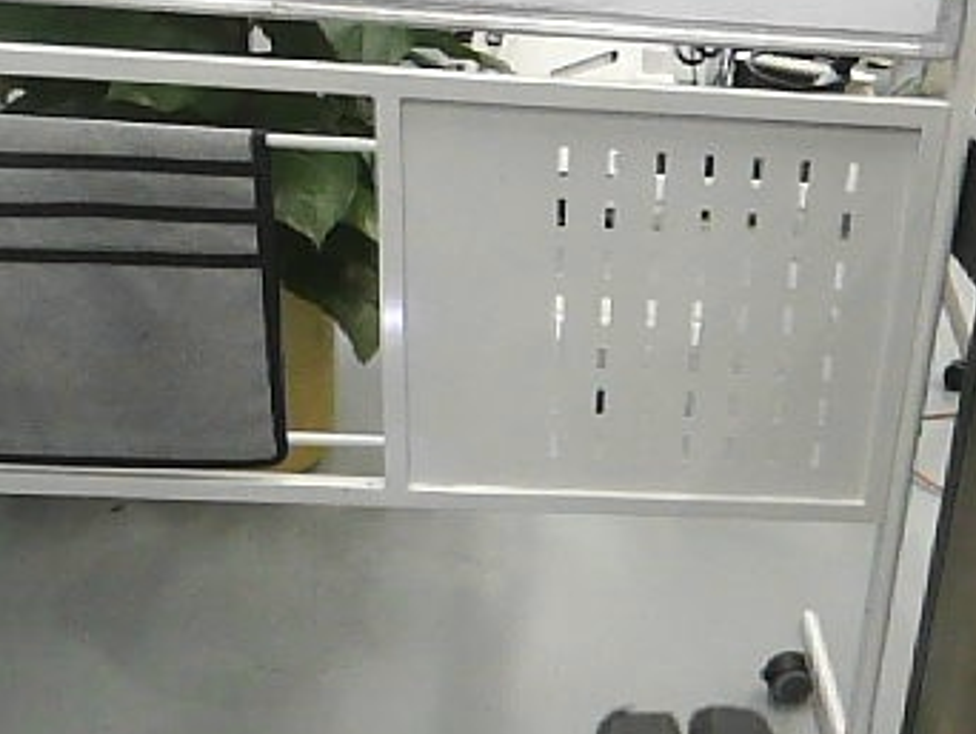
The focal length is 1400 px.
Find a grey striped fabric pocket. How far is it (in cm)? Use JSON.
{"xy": [7, 289], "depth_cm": 111.5}
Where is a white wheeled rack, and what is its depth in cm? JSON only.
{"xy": [666, 292], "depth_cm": 115.9}
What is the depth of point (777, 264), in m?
1.152
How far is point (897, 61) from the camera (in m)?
1.089
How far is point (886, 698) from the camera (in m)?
1.597
